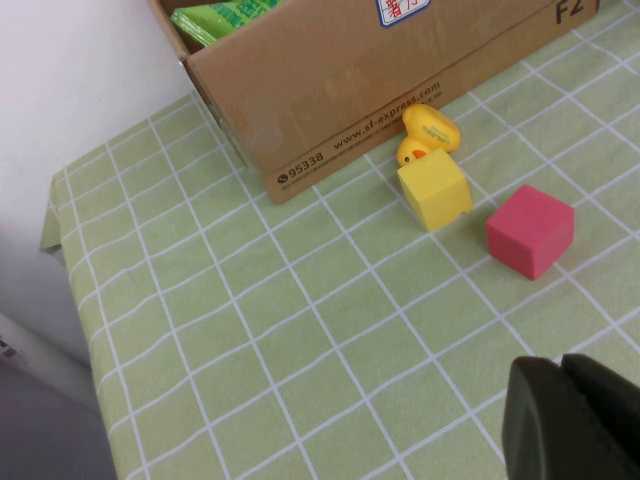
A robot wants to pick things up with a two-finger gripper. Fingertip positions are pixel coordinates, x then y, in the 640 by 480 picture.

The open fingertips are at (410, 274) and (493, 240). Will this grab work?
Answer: No

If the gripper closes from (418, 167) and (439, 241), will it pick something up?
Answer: Yes

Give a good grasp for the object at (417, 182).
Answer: [[398, 216], [474, 181]]

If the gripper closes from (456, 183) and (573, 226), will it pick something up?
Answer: No

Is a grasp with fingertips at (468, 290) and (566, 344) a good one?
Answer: No

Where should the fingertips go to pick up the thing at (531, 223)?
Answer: [[491, 209], [577, 274]]

